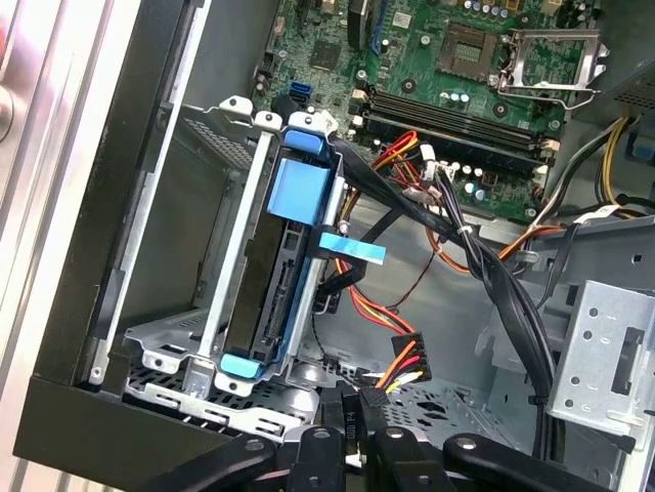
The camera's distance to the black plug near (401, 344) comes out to 8.1 inches.
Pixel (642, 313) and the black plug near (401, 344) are 4.1 inches apart.
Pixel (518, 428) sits 10.5 inches from the camera.
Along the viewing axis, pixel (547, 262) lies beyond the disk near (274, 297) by 3.7 inches.
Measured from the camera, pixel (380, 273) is 13.3 inches away.
